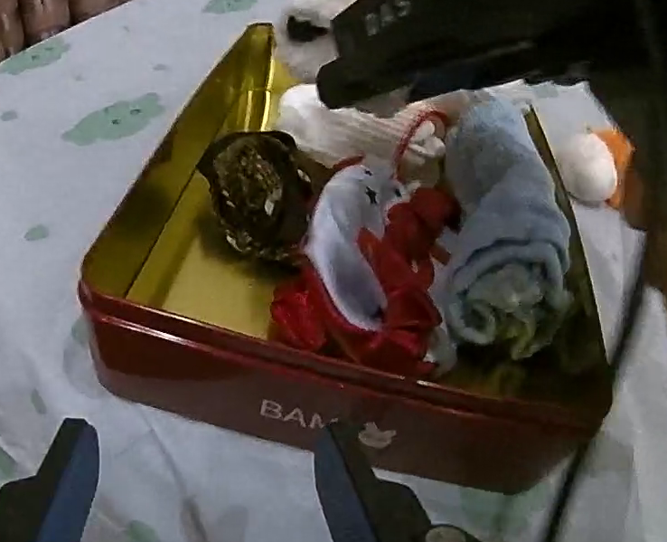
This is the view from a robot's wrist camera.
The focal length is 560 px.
What's the depth to pixel 636,339? Answer: ~0.276 meters
Estimate the distance between the camera and pixel 594,364. Answer: ~0.187 meters
Is pixel 192,70 in front of pixel 479,432, as seen from the camera? Answer: Nope
